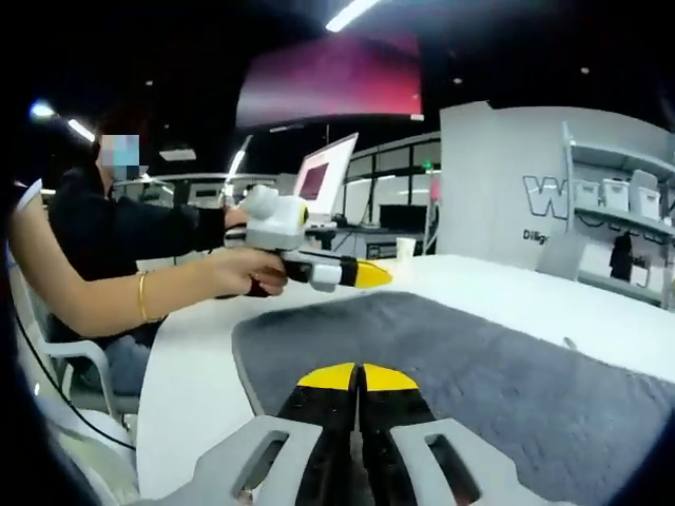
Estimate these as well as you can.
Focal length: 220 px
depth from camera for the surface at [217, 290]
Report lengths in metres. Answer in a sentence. In this image, the depth of the surface at [217, 290] is roughly 0.23 m.
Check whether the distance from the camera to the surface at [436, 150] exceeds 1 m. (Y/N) Y.
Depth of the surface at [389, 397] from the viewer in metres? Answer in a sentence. The image puts the surface at [389, 397] at a depth of 0.08 m.
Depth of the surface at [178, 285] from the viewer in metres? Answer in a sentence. From the lens, the surface at [178, 285] is about 0.20 m away.
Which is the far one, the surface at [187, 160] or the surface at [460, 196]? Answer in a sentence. Between the surface at [187, 160] and the surface at [460, 196], the more distant from the lens is the surface at [187, 160].
